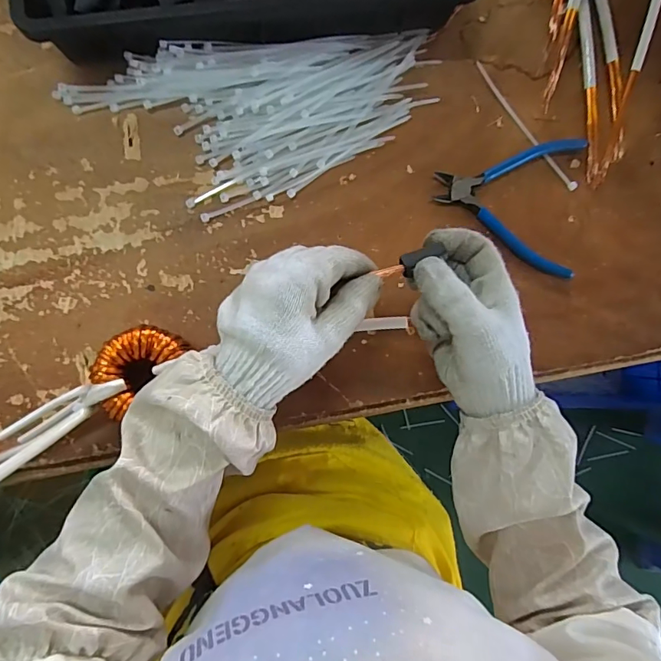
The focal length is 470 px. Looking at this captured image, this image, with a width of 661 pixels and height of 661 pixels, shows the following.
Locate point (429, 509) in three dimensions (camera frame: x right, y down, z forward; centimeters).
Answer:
(11.1, 20.1, 52.2)

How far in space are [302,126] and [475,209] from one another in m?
0.173

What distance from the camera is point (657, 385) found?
1067mm

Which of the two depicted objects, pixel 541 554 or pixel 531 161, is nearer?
pixel 541 554

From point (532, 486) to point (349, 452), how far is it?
0.804ft

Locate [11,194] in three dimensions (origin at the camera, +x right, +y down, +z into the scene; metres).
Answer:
(-0.274, -0.117, 0.401)

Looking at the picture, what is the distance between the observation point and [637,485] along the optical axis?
1.188m

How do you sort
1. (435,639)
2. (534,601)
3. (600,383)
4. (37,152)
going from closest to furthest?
(435,639)
(534,601)
(37,152)
(600,383)

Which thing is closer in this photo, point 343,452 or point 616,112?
point 616,112

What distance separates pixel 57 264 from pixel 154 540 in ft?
0.822

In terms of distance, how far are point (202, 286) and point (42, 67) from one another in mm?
240

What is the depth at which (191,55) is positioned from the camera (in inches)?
15.77

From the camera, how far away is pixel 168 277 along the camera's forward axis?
408mm

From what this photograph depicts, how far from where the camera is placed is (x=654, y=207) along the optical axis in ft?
1.440

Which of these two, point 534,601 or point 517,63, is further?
point 517,63

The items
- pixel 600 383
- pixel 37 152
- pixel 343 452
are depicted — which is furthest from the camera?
pixel 600 383

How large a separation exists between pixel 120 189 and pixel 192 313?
0.413 ft

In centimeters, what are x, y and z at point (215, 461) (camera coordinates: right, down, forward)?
(-7.5, 8.5, 30.3)

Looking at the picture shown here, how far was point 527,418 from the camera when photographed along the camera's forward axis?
0.319m

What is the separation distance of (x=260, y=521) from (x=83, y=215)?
1.070 ft

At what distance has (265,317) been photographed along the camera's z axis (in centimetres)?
29.6

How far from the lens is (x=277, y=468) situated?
1.648 ft

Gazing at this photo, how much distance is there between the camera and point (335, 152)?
421 millimetres
